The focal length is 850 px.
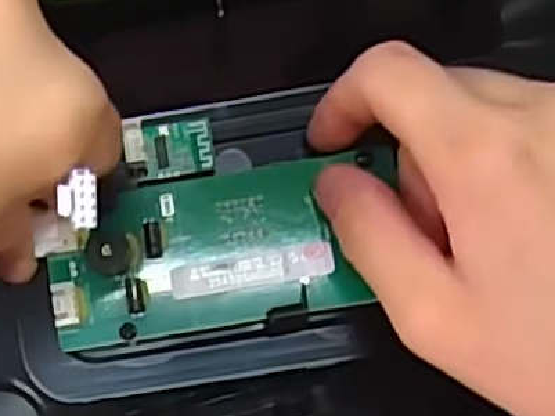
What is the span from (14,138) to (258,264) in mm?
107

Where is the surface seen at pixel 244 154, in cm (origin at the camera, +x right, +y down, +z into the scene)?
(-1.1, -1.7, 27.2)

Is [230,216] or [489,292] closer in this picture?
[489,292]

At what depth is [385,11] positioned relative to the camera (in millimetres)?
291

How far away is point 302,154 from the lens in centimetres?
27.3

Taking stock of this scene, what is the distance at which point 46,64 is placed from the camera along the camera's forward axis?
0.170 metres

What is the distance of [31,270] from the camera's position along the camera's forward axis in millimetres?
251

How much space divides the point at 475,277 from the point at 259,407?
9.7 cm

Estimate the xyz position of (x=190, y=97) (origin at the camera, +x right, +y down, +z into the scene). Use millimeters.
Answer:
(-30, -37, 290)

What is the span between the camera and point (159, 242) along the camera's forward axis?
255mm

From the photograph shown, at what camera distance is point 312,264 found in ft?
0.853

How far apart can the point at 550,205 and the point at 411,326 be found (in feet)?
0.150

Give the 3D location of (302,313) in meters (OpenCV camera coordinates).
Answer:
(0.007, 0.032, 0.255)

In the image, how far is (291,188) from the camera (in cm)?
26.5

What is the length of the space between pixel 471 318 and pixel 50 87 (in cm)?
11.5

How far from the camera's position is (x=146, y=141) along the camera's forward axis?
263 millimetres

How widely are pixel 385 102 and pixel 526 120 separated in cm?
3.6

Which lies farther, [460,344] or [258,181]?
[258,181]

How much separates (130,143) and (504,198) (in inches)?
4.36

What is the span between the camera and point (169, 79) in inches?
11.32
